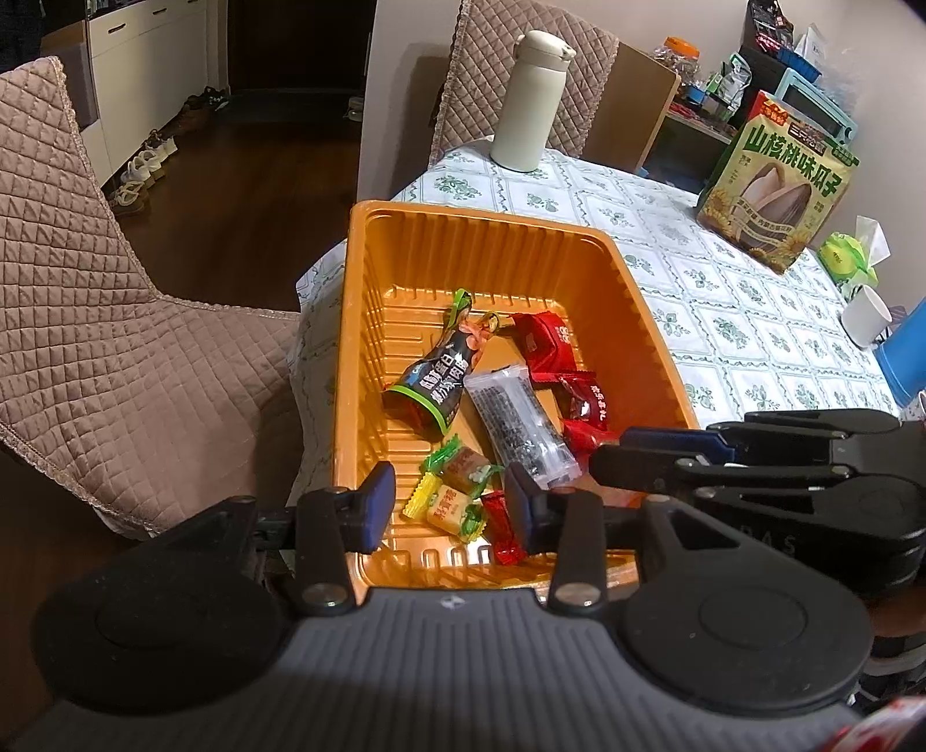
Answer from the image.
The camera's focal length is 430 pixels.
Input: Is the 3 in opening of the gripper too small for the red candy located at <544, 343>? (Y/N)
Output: N.
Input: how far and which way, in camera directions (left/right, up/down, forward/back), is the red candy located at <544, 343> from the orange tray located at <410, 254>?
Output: Right by 3.9 in, down by 2.7 in and back by 0.6 in.
